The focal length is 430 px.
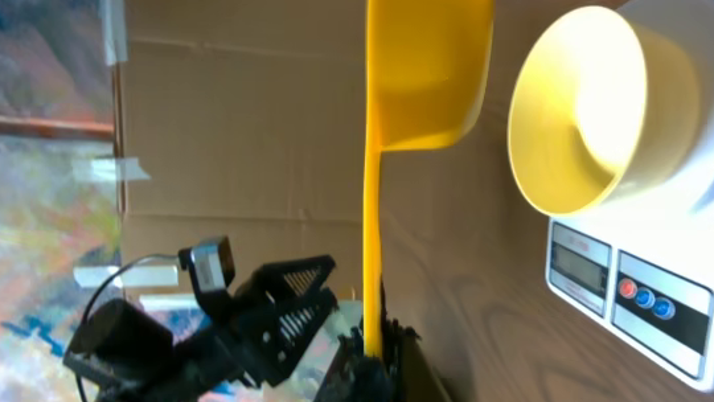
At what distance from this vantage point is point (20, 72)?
902mm

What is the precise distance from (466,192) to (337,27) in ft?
1.932

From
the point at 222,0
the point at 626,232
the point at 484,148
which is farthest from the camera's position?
the point at 222,0

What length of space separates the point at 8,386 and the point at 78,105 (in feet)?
2.364

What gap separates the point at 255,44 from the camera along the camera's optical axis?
0.959 metres

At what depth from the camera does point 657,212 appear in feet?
0.786

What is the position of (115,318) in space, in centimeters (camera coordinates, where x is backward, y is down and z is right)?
(-36.0, 9.8, -20.3)

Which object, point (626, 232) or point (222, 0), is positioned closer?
point (626, 232)

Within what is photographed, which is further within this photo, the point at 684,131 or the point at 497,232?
the point at 497,232

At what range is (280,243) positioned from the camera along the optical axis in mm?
1069

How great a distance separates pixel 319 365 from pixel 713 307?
41.62 inches

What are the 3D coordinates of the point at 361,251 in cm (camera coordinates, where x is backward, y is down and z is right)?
(-110.9, 13.2, 1.3)

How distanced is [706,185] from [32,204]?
1.174 metres

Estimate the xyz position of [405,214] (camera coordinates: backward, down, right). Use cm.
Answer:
(-83.6, 2.7, 9.4)

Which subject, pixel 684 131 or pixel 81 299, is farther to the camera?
pixel 81 299

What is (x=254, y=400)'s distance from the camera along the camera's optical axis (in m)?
1.150

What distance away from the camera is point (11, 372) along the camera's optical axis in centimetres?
104.2

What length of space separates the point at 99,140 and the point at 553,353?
98.0cm

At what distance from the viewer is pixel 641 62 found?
0.633 feet

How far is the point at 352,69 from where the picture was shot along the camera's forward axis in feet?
3.296

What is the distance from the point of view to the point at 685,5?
0.221 m

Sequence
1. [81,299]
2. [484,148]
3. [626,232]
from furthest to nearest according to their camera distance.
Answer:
[81,299]
[484,148]
[626,232]

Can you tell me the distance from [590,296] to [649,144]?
15.2 cm
